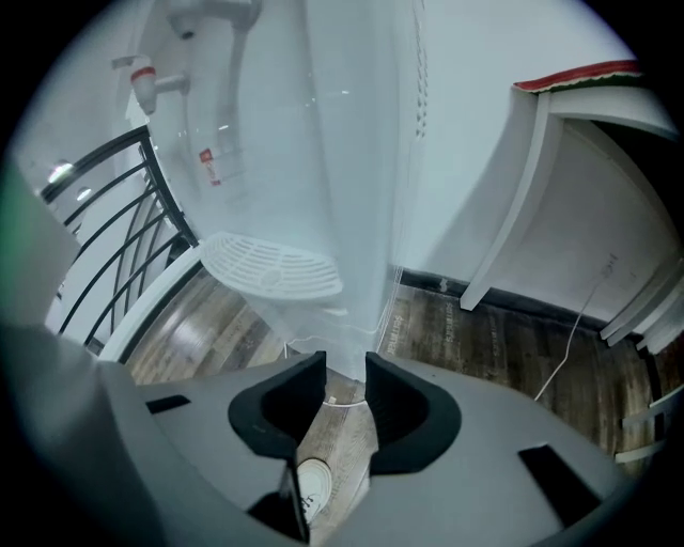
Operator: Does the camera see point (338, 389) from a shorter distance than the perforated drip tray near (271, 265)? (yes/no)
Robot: No
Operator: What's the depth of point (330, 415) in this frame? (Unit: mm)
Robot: 382
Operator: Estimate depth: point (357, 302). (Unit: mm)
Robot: 128
